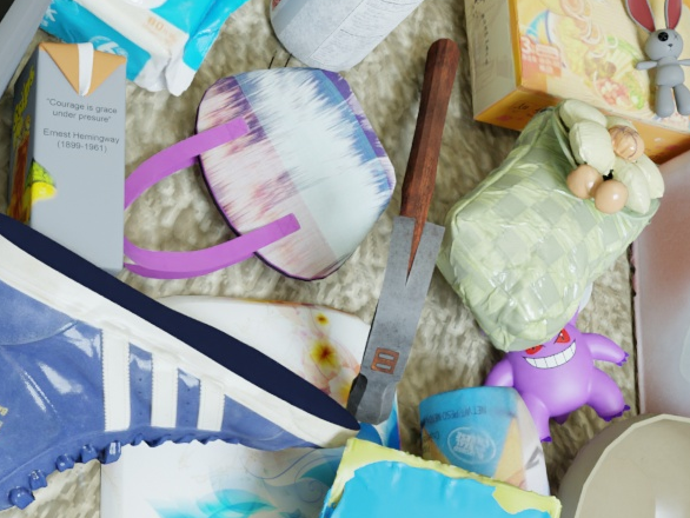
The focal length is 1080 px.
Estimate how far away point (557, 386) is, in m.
0.70
